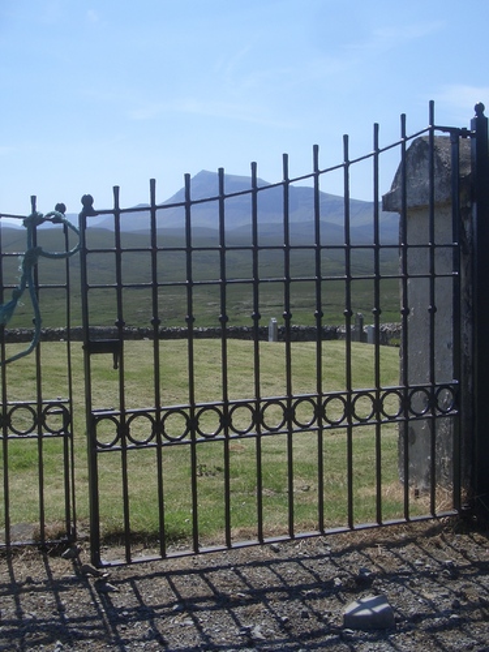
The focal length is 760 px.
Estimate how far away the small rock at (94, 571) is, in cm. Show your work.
Edge pixels: (80, 567), (109, 575)
True size ≈ 19.1 cm
Size in pixels = √((109 − 80)² + (575 − 567)²) = 30 px
Distance from the camera = focal length × true size / size in pixels = 760 × 19.1 / 30 = 483.9 cm
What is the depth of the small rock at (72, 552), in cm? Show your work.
Edge pixels: (65, 559), (79, 545)
True size ≈ 13.5 cm
Size in pixels = √((79 − 65)² + (559 − 545)²) = 20 px
Distance from the camera = focal length × true size / size in pixels = 760 × 13.5 / 20 = 513.0 cm
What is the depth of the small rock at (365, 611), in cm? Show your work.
Edge pixels: (342, 613), (393, 613)
True size ≈ 28.2 cm
Size in pixels = 393 − 342 = 51 px
Distance from the camera = focal length × true size / size in pixels = 760 × 28.2 / 51 = 420.2 cm
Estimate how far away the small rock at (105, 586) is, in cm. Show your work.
Edge pixels: (96, 589), (118, 588)
True size ≈ 13.6 cm
Size in pixels = √((118 − 96)² + (589 − 588)²) = 22 px
Distance from the camera = focal length × true size / size in pixels = 760 × 13.6 / 22 = 469.8 cm
